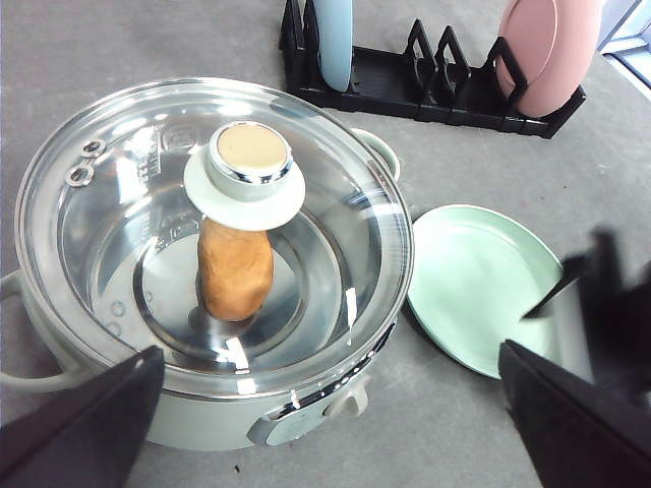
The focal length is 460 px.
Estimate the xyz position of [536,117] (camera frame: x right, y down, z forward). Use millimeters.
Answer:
(280, -179, 658)

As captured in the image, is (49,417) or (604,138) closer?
(49,417)

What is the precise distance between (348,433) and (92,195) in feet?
0.870

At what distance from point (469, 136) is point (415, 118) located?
0.272 feet

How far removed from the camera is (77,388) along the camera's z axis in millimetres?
94

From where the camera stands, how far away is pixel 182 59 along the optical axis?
0.578m

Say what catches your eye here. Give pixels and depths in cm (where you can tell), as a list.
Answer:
- glass lid (121,193)
- potato (236,270): 31.9 cm
- blue plate (334,41): 49.0 cm
- black rack (427,85): 61.2 cm

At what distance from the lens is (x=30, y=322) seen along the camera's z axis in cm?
36.2

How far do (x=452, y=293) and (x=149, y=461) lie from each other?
318mm

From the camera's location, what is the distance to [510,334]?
1.576ft

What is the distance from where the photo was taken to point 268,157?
259 millimetres

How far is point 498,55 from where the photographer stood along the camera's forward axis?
0.671 metres

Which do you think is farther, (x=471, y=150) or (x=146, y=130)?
(x=471, y=150)

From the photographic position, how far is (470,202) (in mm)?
578

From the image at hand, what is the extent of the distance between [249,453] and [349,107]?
42.8cm

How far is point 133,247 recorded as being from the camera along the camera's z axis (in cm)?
36.7

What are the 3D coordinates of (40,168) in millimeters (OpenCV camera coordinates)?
(-178, -45, 277)

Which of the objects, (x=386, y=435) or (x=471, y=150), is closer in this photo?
(x=386, y=435)
